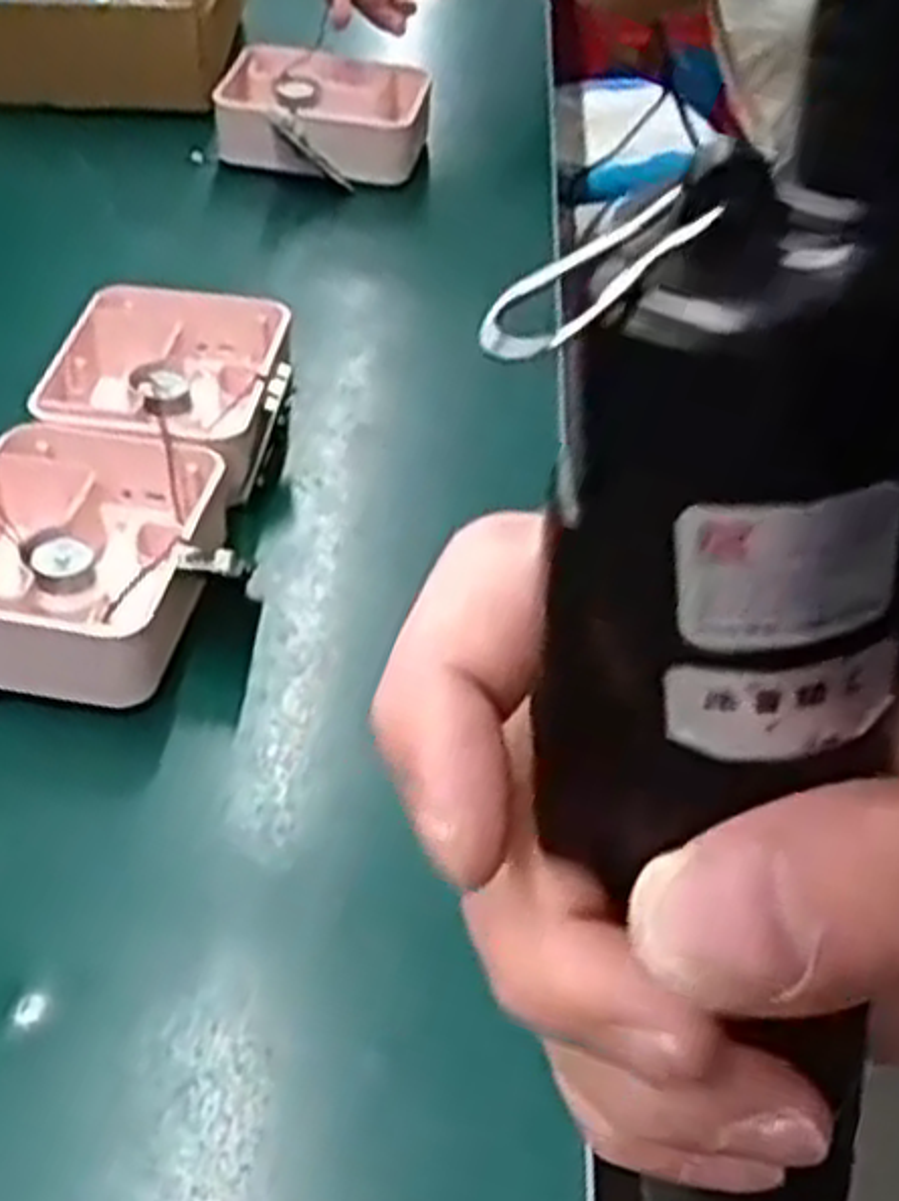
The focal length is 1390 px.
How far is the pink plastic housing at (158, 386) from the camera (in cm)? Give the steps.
Edges: (28, 398), (290, 398)
Actual size: about 12.5 cm
Apparent size = 290 - 28 = 262 px
Distance from the camera = focal length * actual size / apparent size = 1390 * 12.5 / 262 = 66.3 cm
